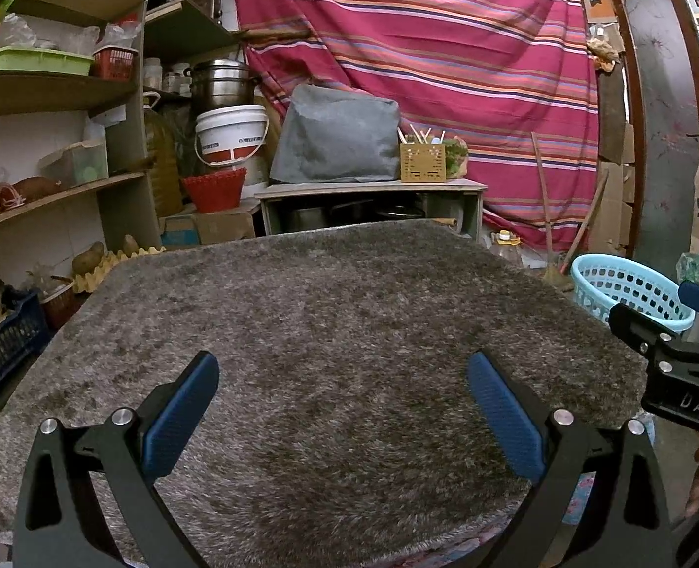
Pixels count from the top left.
> For the log: distance between the point at 274,336 and the shaggy grey mat at 342,339 (meters)? Round it.
0.07
> Verify: the point at 493,84 has smaller depth from the camera than the shaggy grey mat at 342,339.
No.
> depth of the point at 104,135
Measure in meters. Round it.
0.66
> So how far is the point at 104,135 from the point at 493,84 (meters)? Round it.
1.62
> what is distance of the point at 195,441 to the camera
Measure in meters. Round it.
0.19
> Say how far the point at 259,424 is from the point at 362,501. Measure in meters. Round it.
0.10
> So is the point at 259,424 further from the camera than 0.12 m, would you say?
Yes.
> How far off is the point at 172,97 from whoever took this picture (meters)? Round it.
0.95
